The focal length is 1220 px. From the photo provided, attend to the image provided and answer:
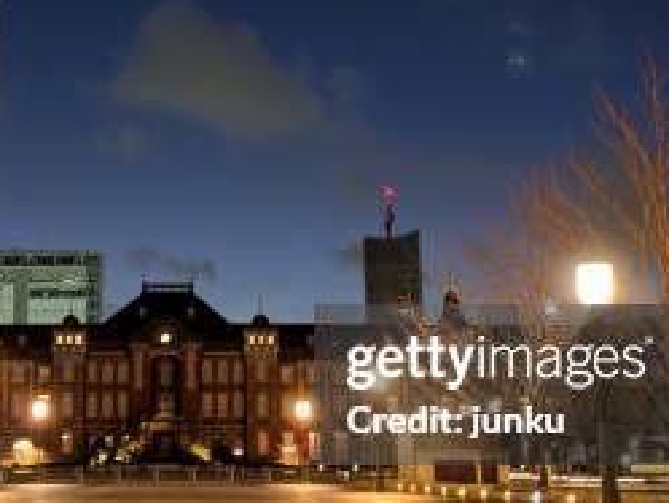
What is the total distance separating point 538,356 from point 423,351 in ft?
21.3

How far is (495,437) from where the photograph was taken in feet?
201

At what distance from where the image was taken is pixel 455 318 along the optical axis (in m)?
60.3

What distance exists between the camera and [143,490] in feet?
165

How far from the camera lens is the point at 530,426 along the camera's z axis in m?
51.1

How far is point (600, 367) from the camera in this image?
92.0ft

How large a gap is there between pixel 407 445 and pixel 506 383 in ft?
49.7

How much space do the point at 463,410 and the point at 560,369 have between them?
14.9m

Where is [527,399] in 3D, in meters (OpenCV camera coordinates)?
(7.24, 5.59, 48.62)

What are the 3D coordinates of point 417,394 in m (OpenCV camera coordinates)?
(4.15, 7.30, 64.91)

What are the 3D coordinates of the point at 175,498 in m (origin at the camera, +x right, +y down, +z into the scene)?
(-5.25, 8.12, 40.43)

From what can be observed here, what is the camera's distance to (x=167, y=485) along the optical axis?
61.1 m

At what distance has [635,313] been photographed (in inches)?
2137

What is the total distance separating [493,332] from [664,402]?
817 centimetres

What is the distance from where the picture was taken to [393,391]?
6569 centimetres

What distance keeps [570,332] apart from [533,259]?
3033 millimetres

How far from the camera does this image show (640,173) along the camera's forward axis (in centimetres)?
3786

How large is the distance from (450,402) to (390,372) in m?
3.39
